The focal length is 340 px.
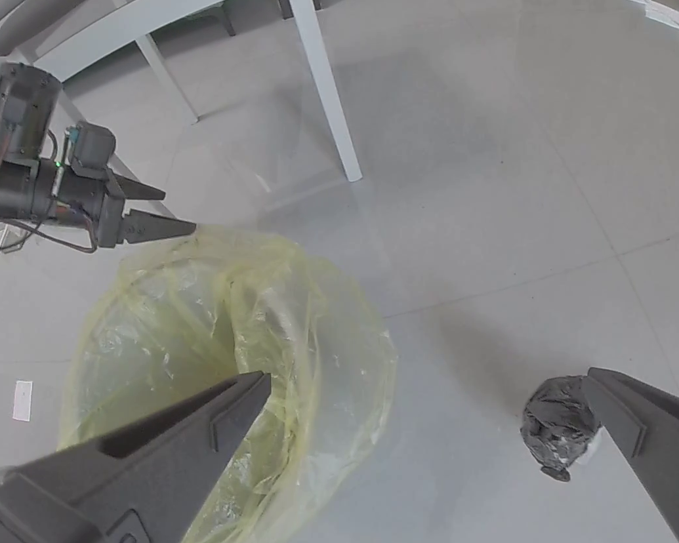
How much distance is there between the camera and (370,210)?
1.831 feet

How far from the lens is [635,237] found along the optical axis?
15.90 inches

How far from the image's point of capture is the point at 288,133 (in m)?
0.69

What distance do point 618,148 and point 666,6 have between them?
812 mm

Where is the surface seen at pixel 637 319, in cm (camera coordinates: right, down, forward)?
(40.5, 8.7, 36.4)

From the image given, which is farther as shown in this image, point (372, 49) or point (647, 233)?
point (372, 49)

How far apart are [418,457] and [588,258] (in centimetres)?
36.6

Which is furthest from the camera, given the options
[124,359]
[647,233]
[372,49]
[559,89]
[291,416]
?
[372,49]

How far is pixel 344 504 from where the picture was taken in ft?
1.30

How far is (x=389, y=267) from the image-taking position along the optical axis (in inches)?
19.96

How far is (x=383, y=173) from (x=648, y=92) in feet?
2.17

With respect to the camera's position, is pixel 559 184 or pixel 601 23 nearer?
pixel 559 184

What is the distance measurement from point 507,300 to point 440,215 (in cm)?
17.1

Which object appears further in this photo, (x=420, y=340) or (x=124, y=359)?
(x=420, y=340)

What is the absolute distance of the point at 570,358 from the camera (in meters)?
0.38

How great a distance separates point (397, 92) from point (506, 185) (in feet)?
1.11

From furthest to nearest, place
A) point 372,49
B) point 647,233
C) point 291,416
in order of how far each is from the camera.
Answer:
point 372,49, point 647,233, point 291,416

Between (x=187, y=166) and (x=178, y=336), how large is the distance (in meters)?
0.54

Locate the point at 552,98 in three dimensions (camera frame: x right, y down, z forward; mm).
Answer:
(435, -355, 558)

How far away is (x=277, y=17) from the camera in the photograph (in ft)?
3.27

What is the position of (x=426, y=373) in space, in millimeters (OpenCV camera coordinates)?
(107, 135, 433)

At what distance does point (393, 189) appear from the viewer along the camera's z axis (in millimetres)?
562

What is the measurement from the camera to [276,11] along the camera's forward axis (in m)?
1.02
